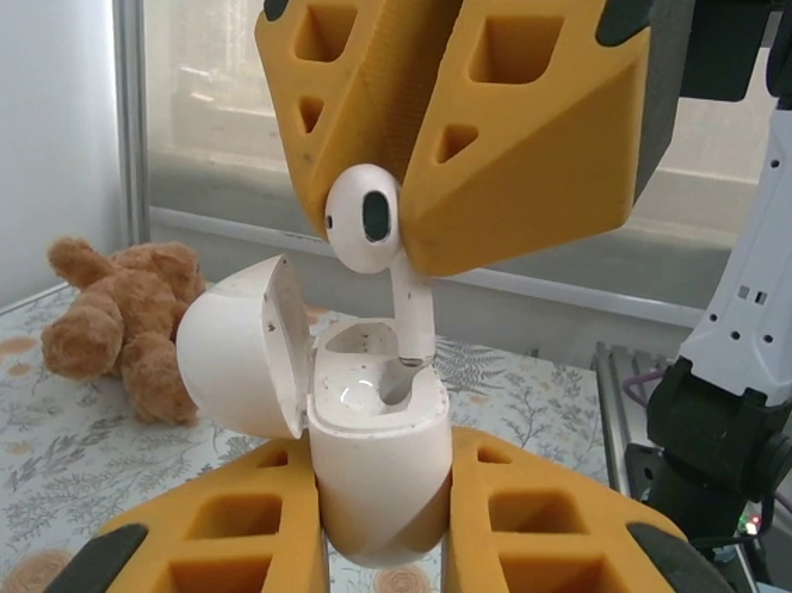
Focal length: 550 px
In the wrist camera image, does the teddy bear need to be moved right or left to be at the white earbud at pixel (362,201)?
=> Right.
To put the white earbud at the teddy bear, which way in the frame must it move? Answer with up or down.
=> Down.
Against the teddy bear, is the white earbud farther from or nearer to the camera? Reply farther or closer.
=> Closer.
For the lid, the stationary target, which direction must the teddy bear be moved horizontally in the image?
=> Right.
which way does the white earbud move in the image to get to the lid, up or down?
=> Down.
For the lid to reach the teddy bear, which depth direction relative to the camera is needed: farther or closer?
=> Farther.
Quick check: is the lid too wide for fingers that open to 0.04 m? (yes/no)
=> No.
